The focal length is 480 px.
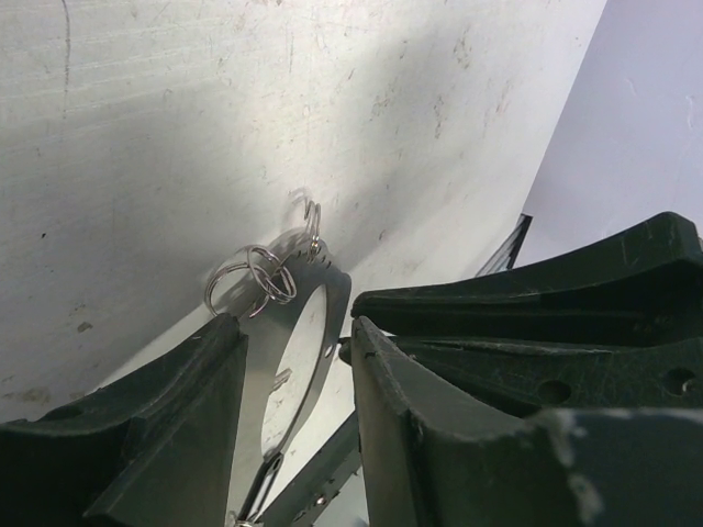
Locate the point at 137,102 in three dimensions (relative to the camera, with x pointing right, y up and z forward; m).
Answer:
(-0.048, 0.036, 0.103)

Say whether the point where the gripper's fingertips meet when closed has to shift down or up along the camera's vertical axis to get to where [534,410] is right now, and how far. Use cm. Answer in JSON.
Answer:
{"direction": "down", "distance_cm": 2.8}

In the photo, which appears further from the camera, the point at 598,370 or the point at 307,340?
the point at 307,340

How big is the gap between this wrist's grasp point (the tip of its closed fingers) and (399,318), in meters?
0.066

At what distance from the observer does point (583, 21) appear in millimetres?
451

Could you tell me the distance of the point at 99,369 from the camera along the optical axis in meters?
0.127

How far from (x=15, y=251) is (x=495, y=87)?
0.300 meters

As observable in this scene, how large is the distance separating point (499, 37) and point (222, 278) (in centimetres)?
22.4

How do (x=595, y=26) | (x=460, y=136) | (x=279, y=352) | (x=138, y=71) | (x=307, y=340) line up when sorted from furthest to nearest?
(x=595, y=26) > (x=460, y=136) > (x=307, y=340) > (x=279, y=352) > (x=138, y=71)

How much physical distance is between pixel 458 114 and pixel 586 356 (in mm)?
171

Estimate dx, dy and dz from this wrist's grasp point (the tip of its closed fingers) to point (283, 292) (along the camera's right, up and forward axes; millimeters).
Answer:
(-10, 7, 48)

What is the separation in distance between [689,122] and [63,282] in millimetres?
646

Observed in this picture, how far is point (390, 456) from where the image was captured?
7.3 cm

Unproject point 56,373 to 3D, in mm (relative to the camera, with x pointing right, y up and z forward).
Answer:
(-75, -28, 115)

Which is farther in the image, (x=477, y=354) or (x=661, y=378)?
(x=477, y=354)

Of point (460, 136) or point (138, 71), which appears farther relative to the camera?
point (460, 136)

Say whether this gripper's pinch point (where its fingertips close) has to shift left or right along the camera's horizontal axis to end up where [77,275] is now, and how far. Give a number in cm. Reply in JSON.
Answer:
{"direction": "left", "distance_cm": 4.7}

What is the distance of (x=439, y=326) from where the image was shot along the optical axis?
0.199 m

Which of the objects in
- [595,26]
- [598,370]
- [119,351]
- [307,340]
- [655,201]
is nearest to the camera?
[119,351]

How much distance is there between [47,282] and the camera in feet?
0.334

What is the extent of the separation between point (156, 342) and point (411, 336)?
104 mm

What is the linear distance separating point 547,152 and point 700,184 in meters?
0.168

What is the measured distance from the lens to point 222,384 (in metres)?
0.111

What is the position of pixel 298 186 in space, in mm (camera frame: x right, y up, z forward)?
(-20, 28, 172)

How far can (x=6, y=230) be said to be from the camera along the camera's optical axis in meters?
0.089

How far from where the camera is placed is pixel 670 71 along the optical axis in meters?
0.542

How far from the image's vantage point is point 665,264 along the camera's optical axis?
157 mm
